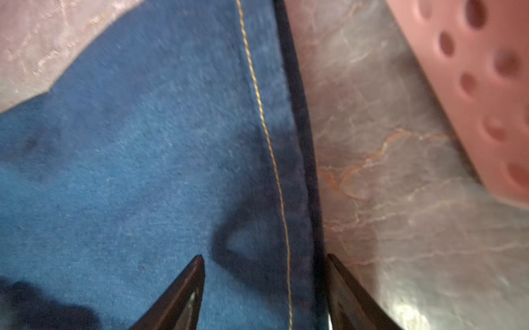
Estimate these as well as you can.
Question: Relative to the gripper, where exactly is the denim at (138, 183): left/right, above/below, ahead/behind in cm?
Answer: 7.2 cm to the left; 2.5 cm up; 3.3 cm forward

Question: Fingertips to the pink perforated basket at (467, 37), what's the distance in cm?
Answer: roughly 11.1 cm

